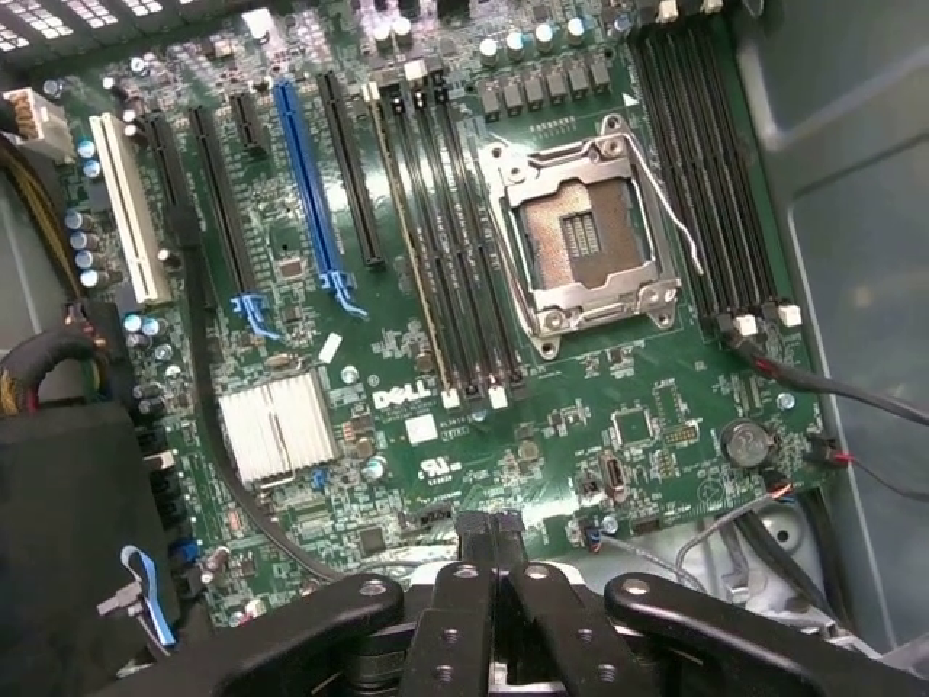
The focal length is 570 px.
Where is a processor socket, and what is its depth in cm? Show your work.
Position in the image: (582, 238)
Opposite edges: (558, 148), (605, 323)
Size in the image = sqrt((605 - 558)^2 + (323 - 148)^2) = 181 px
Actual size ≈ 8.3 cm
Distance = focal length * actual size / size in the image = 570 * 8.3 / 181 = 26.1 cm
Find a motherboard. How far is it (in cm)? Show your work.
Position in the image: (485, 231)
Opposite edges: (130, 350), (765, 198)
Size in the image = sqrt((765 - 130)^2 + (350 - 198)^2) = 653 px
Actual size ≈ 30.8 cm
Distance = focal length * actual size / size in the image = 570 * 30.8 / 653 = 26.9 cm
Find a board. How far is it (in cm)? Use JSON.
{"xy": [636, 392], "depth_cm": 26.9}
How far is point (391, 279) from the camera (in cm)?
26.8
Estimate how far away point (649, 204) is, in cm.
26.5
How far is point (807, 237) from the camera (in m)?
0.251
